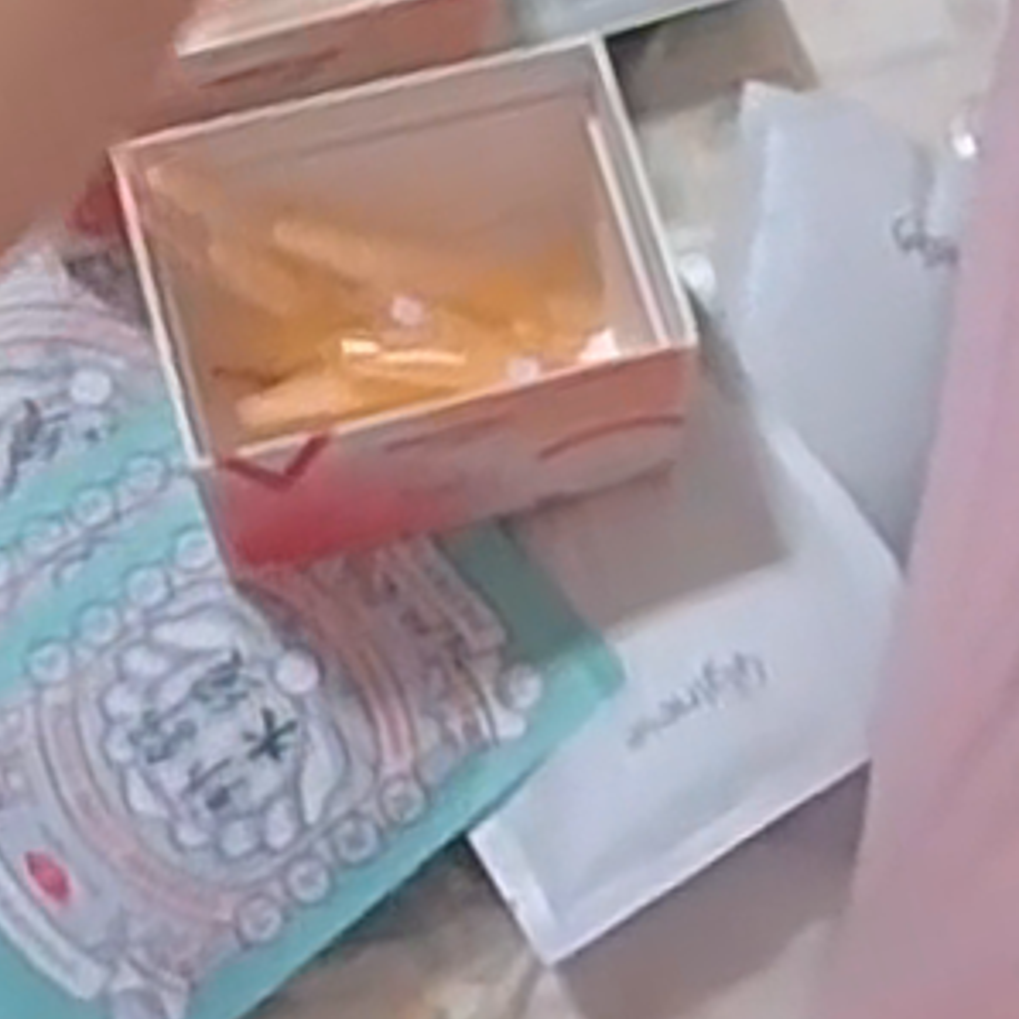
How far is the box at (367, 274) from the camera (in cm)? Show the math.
Edge pixels: (163, 366), (667, 244)
Actual size ≈ 12.3 cm
Apparent size = √((667 − 163)² + (366 − 244)²) = 519 px
Focal length ≈ 2410 px
Distance from the camera = focal length × actual size ÷ apparent size = 2410 × 12.3 ÷ 519 = 57.1 cm
